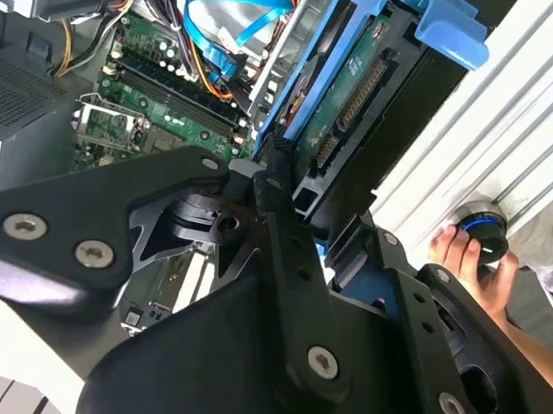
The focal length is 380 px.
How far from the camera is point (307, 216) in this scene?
0.441 feet

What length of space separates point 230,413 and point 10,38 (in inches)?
19.16

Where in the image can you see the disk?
(349, 93)

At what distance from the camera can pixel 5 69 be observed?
1.206ft

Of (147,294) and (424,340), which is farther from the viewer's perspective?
(147,294)

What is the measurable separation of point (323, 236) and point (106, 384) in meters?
0.094

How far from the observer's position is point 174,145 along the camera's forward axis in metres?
0.444

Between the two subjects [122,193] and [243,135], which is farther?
[243,135]

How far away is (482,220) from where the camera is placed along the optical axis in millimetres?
459

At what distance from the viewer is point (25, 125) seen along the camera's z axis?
0.326 metres

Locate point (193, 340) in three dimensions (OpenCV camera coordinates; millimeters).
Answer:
(-14, 22, 65)

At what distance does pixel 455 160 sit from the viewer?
45.0cm

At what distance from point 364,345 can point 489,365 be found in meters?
0.037

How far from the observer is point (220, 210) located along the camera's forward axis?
0.115 meters

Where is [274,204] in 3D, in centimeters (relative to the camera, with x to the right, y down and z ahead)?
(0.0, -0.1, 11.0)

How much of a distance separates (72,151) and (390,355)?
47.7 centimetres

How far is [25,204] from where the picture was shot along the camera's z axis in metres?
0.070

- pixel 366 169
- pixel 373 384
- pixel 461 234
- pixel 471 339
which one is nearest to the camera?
pixel 373 384
